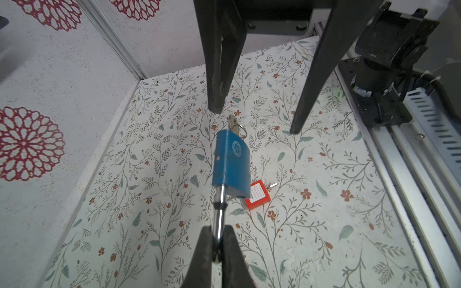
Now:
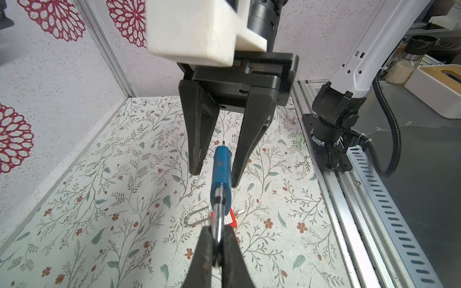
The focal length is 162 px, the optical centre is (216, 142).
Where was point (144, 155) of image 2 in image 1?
[165, 137]
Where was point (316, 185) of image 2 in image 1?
[362, 145]
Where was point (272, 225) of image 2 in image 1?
[310, 196]
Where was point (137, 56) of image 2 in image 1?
[140, 32]
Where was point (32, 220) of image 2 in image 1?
[81, 209]
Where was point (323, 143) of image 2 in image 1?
[369, 93]
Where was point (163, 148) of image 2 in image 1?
[182, 128]
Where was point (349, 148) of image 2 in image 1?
[407, 94]
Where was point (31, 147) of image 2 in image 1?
[63, 145]
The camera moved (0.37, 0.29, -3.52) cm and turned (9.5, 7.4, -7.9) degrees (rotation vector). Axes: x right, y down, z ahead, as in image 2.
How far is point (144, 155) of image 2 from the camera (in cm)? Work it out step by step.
In image 1: (165, 137)
Lens distortion: small
With the camera's turn undone = (165, 137) rotated by (-9.5, -7.4, 7.9) degrees = (140, 155)
Disparity in x = 140 - 144 = -4 px, too small to triangulate
Depth ≈ 50.3 cm
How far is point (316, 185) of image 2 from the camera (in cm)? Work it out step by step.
In image 1: (362, 145)
Lens distortion: small
With the camera's turn undone = (362, 145) rotated by (-9.5, -7.4, 7.9) degrees = (328, 188)
Disparity in x = 328 - 316 = 12 px
Pixels from centre = 328 - 216 = 112 px
Depth = (focal length * move right - pixels from centre * move ahead) / disparity = (162 * 0.37 - 112 * (-3.52)) / 12 = (59.94 - (-394.24)) / 12 = 454.18 / 12 = 37.8 cm
